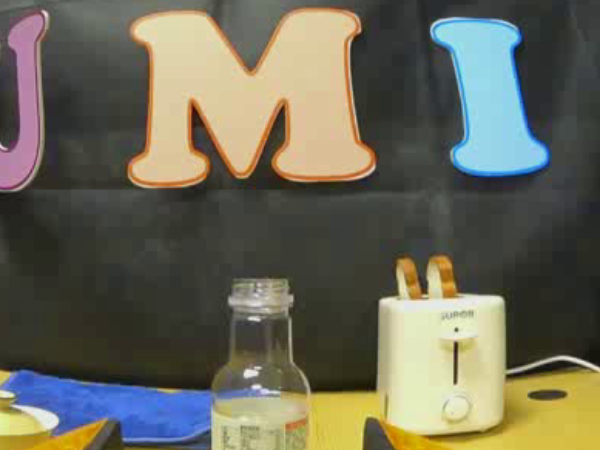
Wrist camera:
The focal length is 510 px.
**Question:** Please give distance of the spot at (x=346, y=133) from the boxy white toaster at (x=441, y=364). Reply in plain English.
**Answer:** Roughly 41cm in a straight line.

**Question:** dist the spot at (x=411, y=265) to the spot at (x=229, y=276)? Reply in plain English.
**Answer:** Roughly 28cm.

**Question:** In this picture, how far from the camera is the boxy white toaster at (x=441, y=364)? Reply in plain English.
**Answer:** Somewhere near 47cm.

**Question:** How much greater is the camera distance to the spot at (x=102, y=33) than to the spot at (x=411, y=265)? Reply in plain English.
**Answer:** By about 14cm.

